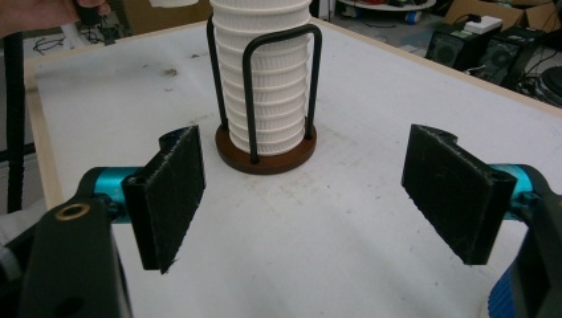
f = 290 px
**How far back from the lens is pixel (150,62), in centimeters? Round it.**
About 47 centimeters from the camera.

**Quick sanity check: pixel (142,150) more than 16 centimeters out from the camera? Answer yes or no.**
Yes

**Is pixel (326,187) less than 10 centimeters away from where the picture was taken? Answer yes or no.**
No

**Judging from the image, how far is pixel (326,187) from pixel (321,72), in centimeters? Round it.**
They're about 24 centimeters apart.

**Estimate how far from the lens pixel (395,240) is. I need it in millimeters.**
Looks like 223 millimeters.

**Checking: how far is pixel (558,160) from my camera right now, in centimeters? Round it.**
Around 29 centimeters.

